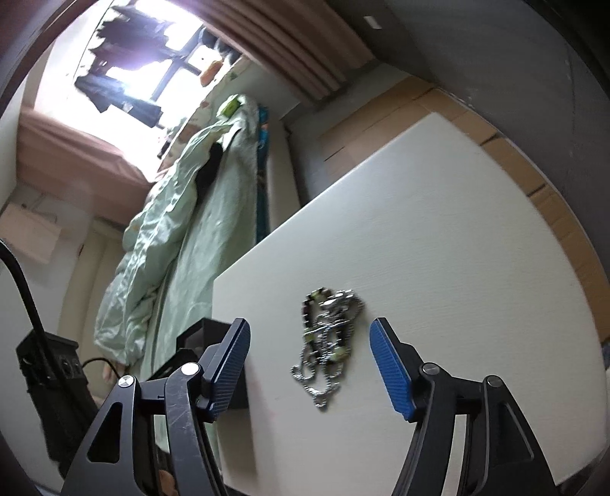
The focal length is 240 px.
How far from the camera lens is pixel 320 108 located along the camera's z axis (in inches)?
51.68

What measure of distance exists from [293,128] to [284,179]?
0.803 meters

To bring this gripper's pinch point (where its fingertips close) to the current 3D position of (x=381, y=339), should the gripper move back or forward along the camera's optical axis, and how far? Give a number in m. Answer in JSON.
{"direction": "back", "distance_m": 0.032}

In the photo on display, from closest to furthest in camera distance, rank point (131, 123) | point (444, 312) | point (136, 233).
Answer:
point (444, 312), point (136, 233), point (131, 123)

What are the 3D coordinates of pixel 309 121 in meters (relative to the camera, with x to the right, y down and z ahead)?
(0.009, -0.928, 1.340)

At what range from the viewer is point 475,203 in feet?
0.477

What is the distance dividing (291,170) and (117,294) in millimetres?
1191

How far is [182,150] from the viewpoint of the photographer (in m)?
1.481

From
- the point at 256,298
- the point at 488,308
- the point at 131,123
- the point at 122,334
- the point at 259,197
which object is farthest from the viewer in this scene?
the point at 131,123

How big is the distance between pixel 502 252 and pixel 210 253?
506mm

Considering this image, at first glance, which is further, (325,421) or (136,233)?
(136,233)

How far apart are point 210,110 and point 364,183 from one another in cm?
161.4

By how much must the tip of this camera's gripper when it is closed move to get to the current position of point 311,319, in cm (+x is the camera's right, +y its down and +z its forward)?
(0.2, 1.9, 9.8)

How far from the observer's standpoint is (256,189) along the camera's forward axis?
0.703m

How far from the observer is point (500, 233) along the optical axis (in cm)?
12.6

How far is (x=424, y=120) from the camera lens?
201 mm

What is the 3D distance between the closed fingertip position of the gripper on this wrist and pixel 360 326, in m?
0.075

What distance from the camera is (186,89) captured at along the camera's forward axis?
66.91 inches

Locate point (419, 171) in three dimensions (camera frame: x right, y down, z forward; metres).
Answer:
(0.105, -0.087, 0.192)

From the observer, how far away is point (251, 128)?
35.93 inches

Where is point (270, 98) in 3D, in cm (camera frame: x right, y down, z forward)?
(-26.0, -112.1, 130.5)

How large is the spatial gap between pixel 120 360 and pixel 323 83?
2.043 metres

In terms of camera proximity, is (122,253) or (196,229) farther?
(122,253)

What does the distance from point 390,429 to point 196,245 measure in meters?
0.586

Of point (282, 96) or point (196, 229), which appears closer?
point (196, 229)

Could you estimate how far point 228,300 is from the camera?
13.73 inches

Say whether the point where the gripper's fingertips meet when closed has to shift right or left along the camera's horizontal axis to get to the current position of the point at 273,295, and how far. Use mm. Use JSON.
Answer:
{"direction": "left", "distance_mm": 43}
